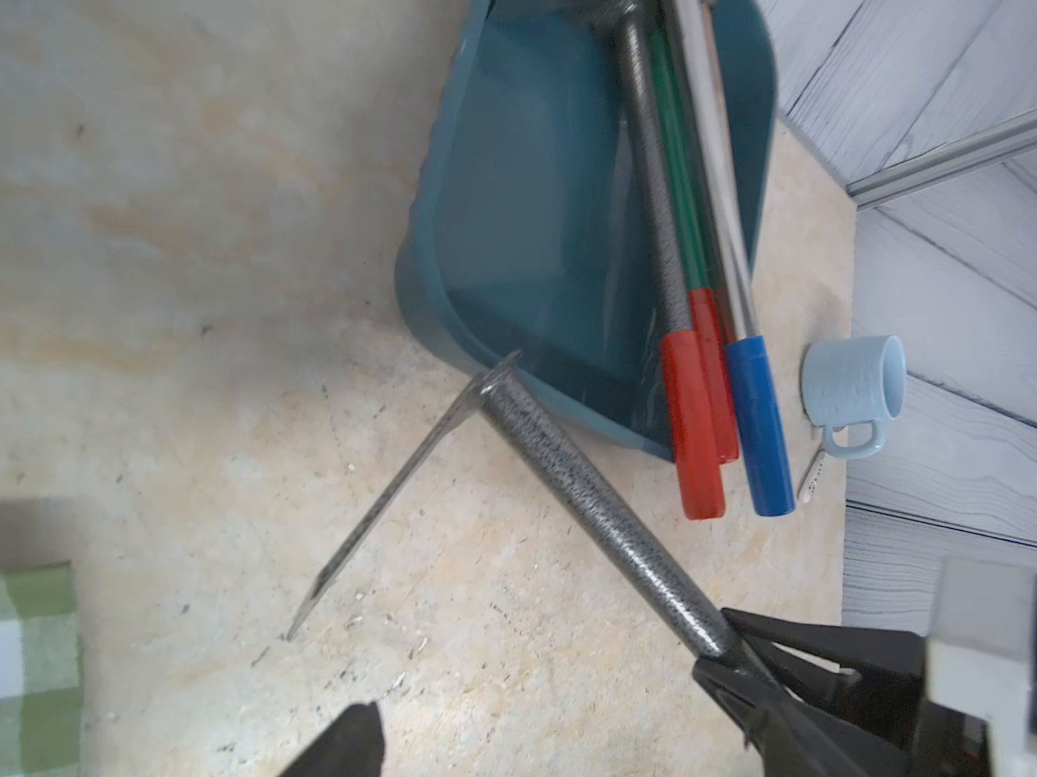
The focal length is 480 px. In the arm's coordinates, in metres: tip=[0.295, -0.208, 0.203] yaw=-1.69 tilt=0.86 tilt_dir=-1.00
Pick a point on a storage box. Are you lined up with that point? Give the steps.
Storage box: at (520, 182)
Where the gripper would land, going straight down: (304, 568)
Offset right in the image: about 0.124 m
Offset up in the image: about 0.222 m
Image right, in the arm's axes = (cos(yaw), sin(yaw)) = (cos(-1.69), sin(-1.69)) = (-0.119, -0.993)
Image up, in the arm's axes = (-sin(yaw), cos(yaw)) = (0.993, -0.119)
Move = offset right * image right + offset up * image up = 0.124 * (-0.119, -0.993) + 0.222 * (0.993, -0.119) = (0.206, -0.150) m
New position = tip + move = (0.295, -0.208) + (0.206, -0.150) = (0.501, -0.358) m
Distance to move = sqrt(0.206^2 + (-0.150)^2) = 0.255 m
Lined up (within 0.02 m)? 0.255 >= 0.02, so no
